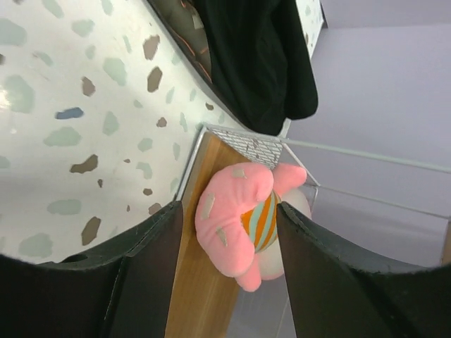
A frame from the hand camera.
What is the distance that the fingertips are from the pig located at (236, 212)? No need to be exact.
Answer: 87 mm.
